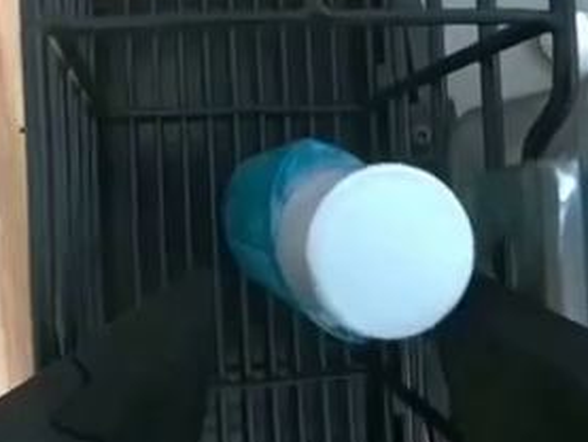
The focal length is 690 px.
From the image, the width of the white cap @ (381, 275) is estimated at 2.2 cm.
